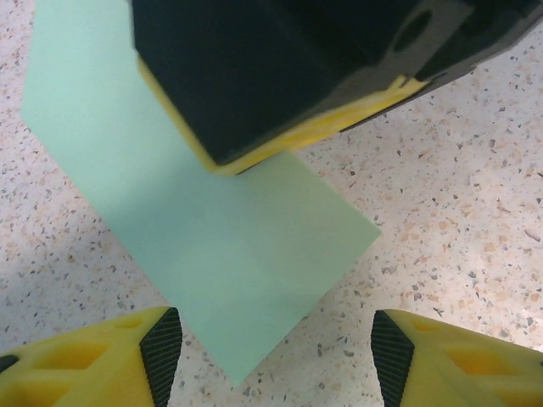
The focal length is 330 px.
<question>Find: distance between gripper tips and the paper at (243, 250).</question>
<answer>Roughly 5.3 cm</answer>
